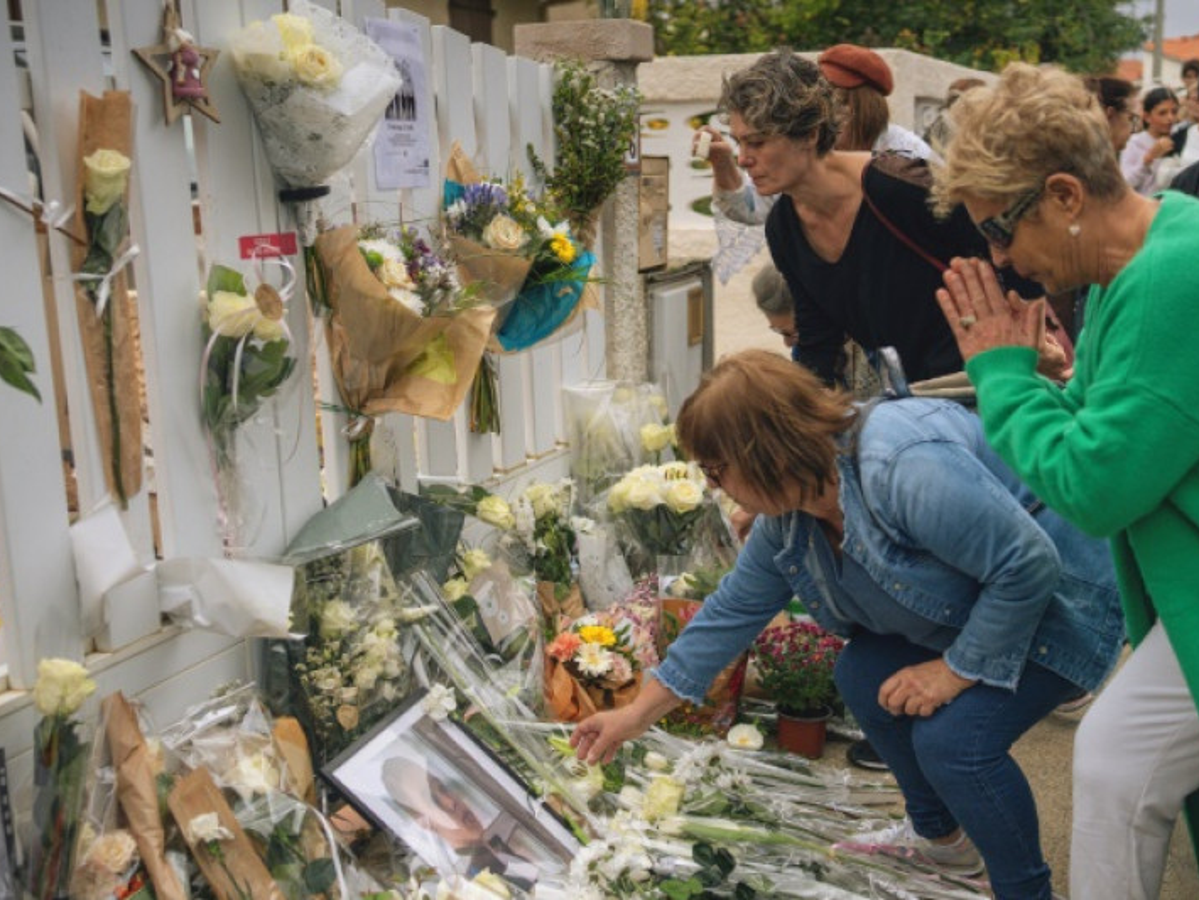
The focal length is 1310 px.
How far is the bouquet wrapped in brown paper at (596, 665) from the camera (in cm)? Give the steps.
Endpoints: (589, 613), (589, 716)
True size ~ 28.6 cm
Apparent size = 716 - 613 = 103 px
Depth = focal length * true size / apparent size = 1310 * 28.6 / 103 = 363.7 cm
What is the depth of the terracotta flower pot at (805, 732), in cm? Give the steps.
Endpoints: (776, 735), (827, 735)
True size ~ 14.8 cm
Apparent size = 827 - 776 = 51 px
Depth = focal length * true size / apparent size = 1310 * 14.8 / 51 = 380.2 cm
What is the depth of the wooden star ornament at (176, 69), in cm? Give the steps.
Endpoints: (162, 5), (220, 122)
True size ~ 26.8 cm
Apparent size = sqrt((220 - 162)**2 + (122 - 5)**2) = 131 px
Depth = focal length * true size / apparent size = 1310 * 26.8 / 131 = 268.0 cm
